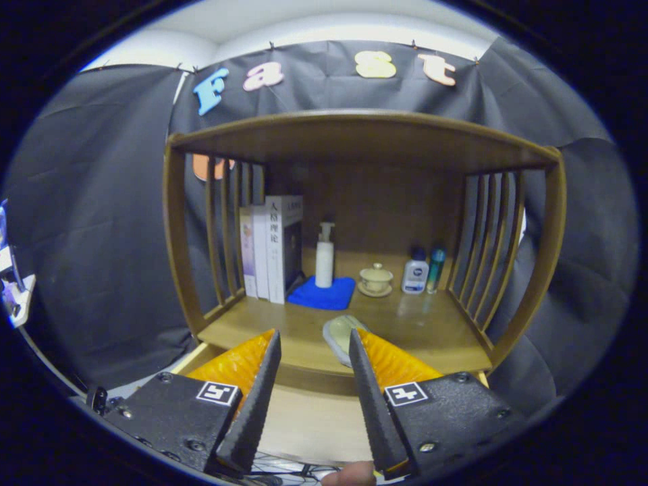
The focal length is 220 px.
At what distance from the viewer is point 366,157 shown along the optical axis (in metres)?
0.431

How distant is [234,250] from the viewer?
465 millimetres

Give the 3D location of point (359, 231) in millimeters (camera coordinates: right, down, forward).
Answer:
(92, -35, 558)

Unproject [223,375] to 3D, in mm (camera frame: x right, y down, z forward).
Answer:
(-49, 74, 77)

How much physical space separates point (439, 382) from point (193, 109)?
1386 millimetres

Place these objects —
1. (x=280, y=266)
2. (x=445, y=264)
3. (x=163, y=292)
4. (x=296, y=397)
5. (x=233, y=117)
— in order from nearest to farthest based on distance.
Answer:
(x=296, y=397) < (x=280, y=266) < (x=445, y=264) < (x=233, y=117) < (x=163, y=292)

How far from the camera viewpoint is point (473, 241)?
403 mm

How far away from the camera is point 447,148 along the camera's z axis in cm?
27.9

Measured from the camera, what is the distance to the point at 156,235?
0.868 metres

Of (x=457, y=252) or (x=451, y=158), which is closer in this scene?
(x=451, y=158)

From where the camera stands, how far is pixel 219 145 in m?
0.300

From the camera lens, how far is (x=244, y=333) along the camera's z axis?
1.144ft

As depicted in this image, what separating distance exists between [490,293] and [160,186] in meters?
1.362

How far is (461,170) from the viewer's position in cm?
41.2

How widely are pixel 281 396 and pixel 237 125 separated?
0.520 metres

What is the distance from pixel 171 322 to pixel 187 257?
42.15 inches

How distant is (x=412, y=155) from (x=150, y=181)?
1138 millimetres

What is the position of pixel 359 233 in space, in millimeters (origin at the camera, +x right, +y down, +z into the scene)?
(92, -29, 559)

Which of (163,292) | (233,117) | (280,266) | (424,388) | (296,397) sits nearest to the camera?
(424,388)

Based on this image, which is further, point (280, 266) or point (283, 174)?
point (283, 174)

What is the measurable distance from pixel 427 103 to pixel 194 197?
1.200m

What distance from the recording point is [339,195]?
545 mm

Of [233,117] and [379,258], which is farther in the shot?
[233,117]
